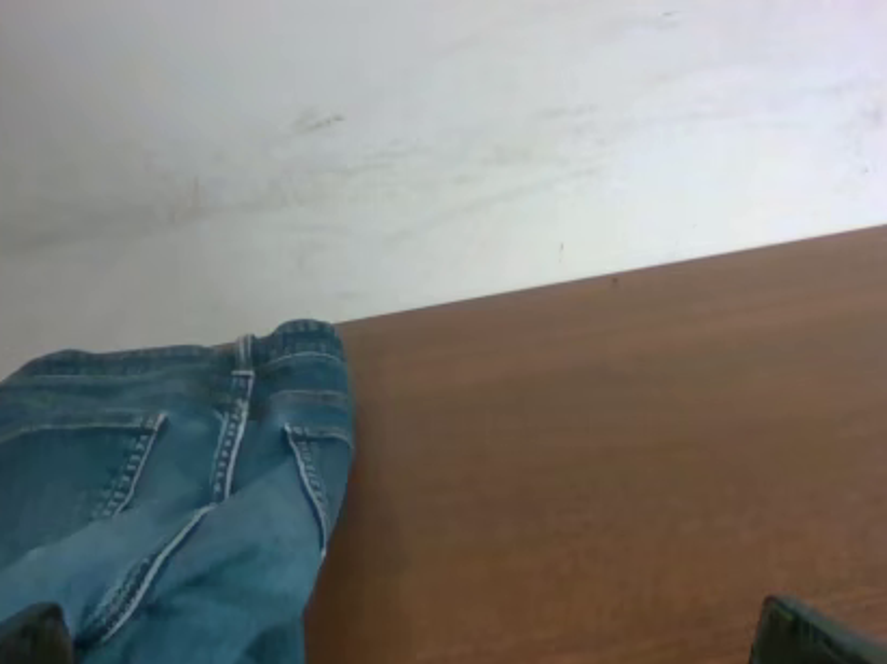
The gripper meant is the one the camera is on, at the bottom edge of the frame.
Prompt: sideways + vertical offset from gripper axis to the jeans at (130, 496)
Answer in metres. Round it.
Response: 0.14 metres to the left / 0.13 metres down

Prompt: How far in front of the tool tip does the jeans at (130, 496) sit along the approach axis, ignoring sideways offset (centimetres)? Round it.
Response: 22 centimetres

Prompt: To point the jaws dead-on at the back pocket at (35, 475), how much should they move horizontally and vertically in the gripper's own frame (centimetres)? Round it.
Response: 20 centimetres to the left / 13 centimetres down

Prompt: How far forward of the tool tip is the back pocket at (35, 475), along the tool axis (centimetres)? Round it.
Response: 24 centimetres

